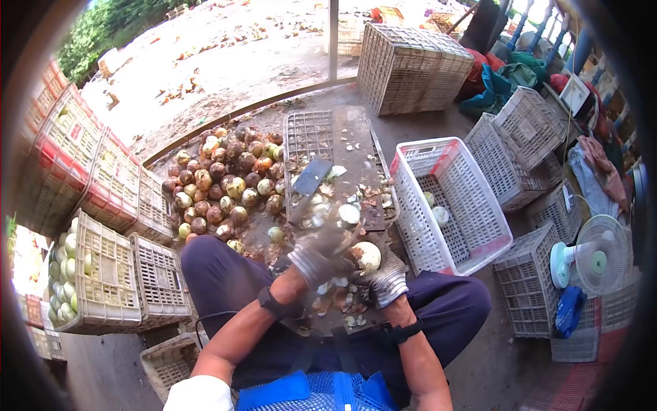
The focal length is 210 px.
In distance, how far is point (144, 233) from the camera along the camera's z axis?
2.141 ft

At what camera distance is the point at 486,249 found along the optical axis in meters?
0.730

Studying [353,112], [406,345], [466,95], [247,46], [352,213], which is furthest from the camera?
[247,46]

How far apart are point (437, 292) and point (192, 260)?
1.675ft

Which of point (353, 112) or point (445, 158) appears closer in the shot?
point (353, 112)

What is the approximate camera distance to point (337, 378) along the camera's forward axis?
0.258 metres

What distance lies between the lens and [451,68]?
0.797 m

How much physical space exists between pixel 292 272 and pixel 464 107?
59.86 inches

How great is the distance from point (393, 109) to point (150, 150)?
5.355 ft

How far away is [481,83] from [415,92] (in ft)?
2.433

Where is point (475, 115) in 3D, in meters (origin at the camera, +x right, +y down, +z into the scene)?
(1.059, -0.720, 1.097)

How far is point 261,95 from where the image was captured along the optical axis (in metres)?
1.197

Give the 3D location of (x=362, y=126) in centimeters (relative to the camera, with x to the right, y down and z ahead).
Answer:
(13.0, -33.7, 73.0)

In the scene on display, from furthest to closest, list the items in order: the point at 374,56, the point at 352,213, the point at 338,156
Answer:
the point at 374,56 → the point at 338,156 → the point at 352,213

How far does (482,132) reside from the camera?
0.888 metres

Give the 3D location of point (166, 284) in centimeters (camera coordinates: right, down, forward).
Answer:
(-66.0, 27.7, 64.9)

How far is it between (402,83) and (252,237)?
1.035 meters

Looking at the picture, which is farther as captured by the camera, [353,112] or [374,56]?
[374,56]

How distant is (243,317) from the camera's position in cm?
31.4

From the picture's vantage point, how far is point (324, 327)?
0.714m

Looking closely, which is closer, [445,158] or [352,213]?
[352,213]

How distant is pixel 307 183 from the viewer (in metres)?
0.641

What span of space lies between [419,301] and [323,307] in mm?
417
